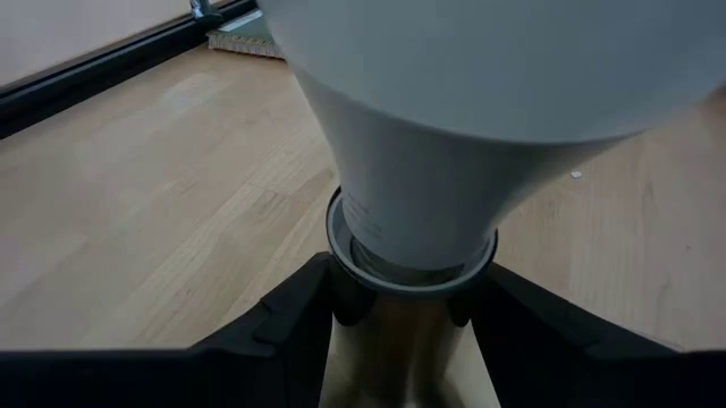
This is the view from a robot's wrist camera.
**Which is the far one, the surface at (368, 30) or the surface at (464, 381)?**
The surface at (464, 381)

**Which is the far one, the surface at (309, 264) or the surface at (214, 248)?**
The surface at (214, 248)

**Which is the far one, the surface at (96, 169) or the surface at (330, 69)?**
The surface at (96, 169)

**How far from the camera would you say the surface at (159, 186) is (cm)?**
20.9 centimeters

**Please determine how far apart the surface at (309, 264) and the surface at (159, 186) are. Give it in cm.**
15.5 centimeters

